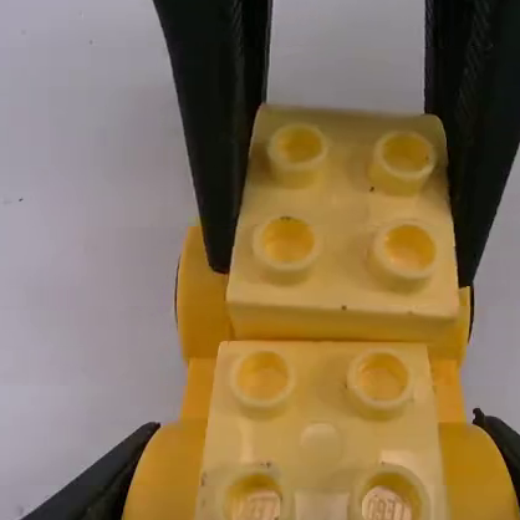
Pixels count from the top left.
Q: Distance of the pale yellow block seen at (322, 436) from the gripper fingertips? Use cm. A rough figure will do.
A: Estimated at 4cm.
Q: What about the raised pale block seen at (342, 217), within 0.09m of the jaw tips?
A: yes
